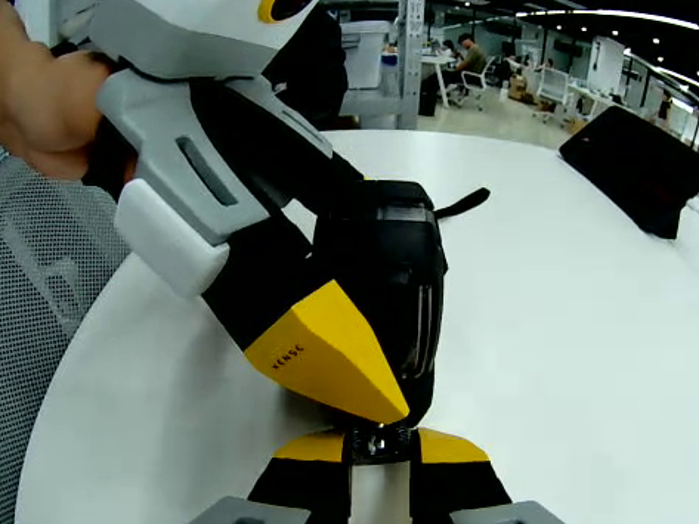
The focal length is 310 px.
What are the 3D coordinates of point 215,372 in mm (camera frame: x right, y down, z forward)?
(-75, 59, 153)

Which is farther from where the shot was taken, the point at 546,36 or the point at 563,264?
the point at 546,36

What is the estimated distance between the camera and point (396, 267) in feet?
0.29

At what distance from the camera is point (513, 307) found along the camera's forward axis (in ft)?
0.58

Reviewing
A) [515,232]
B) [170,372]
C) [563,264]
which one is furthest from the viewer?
[515,232]

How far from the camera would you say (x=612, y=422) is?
0.349 ft

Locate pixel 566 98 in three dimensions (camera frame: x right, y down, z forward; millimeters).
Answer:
(3100, -2504, 3319)

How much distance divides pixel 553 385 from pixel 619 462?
6.3 centimetres

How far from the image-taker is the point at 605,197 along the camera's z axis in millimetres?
302

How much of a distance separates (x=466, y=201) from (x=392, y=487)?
0.24 m

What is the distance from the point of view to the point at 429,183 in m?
0.31

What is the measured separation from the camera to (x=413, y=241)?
0.09 m

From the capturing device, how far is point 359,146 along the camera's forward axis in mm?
403

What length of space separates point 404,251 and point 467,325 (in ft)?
0.33

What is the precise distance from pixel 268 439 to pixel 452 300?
132 mm

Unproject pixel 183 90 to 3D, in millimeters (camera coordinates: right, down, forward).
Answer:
(-56, -56, 81)

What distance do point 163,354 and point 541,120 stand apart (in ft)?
15.58

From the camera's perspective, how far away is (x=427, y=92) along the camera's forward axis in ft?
11.04

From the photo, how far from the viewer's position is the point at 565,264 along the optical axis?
204 mm

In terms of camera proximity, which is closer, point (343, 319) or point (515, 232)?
point (343, 319)

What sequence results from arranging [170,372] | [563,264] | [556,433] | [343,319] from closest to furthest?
[343,319], [556,433], [170,372], [563,264]

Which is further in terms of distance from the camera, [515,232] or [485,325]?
[515,232]

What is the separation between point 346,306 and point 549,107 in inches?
207.40
